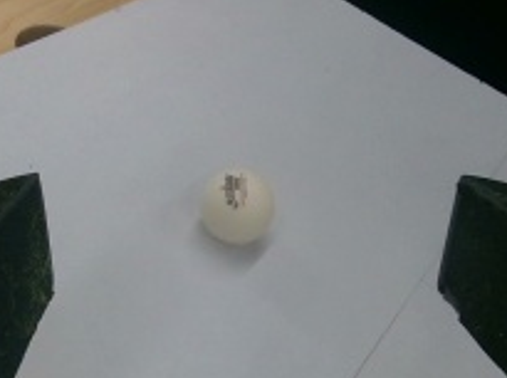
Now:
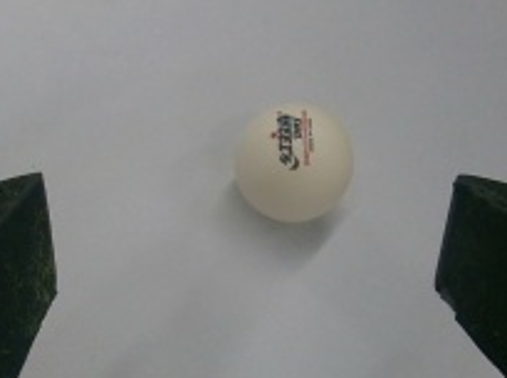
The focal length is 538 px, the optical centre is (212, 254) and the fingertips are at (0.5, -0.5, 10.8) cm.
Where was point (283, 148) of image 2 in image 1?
[228, 195]
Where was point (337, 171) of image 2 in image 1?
[264, 207]
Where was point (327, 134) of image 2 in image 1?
[256, 186]
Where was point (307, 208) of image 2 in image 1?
[246, 233]
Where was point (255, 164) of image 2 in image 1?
[213, 206]
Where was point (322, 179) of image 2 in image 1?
[254, 214]
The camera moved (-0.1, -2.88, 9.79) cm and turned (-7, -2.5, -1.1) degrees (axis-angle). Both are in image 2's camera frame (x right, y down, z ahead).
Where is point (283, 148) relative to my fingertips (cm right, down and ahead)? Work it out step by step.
In image 1: (228, 195)
Lens distortion: small
With the camera's turn undone = (228, 195) rotated by (7, 2.5, 1.1) degrees = (254, 128)
Shift in x = 254 − 283 = -29 px
Pixels from centre = 254 − 212 = 42 px
Depth = (focal length × move right − pixels from centre × move ahead) ÷ shift = (538 × (-0.1) − 42 × 9.79) ÷ (-29) = (-53.8 − 411.18) ÷ (-29) = -464.98 ÷ (-29) = 16.0 cm
Right of the camera = (x − centre x) × depth ÷ focal length = (283 − 212) × 16.0 ÷ 538 = 2.1 cm
Down from the camera = (y − centre y) × depth ÷ focal length = (148 − 254) × 16.0 ÷ 538 = -3.2 cm
Offset = (right, down, depth) − fingertips = (2.1, -3.2, 16.0) − (0.5, -0.5, 10.8) = (1.6, -2.7, 5.2) cm
Between the fingers? no
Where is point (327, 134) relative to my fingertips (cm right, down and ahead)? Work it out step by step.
In image 1: (256, 186)
Lens distortion: small
With the camera's turn undone = (256, 186) rotated by (7, 2.5, 1.1) degrees = (283, 118)
Shift in x = 283 − 327 = -44 px
Pixels from centre = 283 − 212 = 71 px
Depth = (focal length × move right − pixels from centre × move ahead) ÷ shift = (538 × (-0.1) − 71 × 9.79) ÷ (-44) = (-53.8 − 695.09) ÷ (-44) = -748.89 ÷ (-44) = 17.0 cm
Right of the camera = (x − centre x) × depth ÷ focal length = (327 − 212) × 17.0 ÷ 538 = 3.6 cm
Down from the camera = (y − centre y) × depth ÷ focal length = (134 − 254) × 17.0 ÷ 538 = -3.8 cm
Offset = (right, down, depth) − fingertips = (3.6, -3.8, 17.0) − (0.5, -0.5, 10.8) = (3.1, -3.3, 6.2) cm
Between the fingers? no
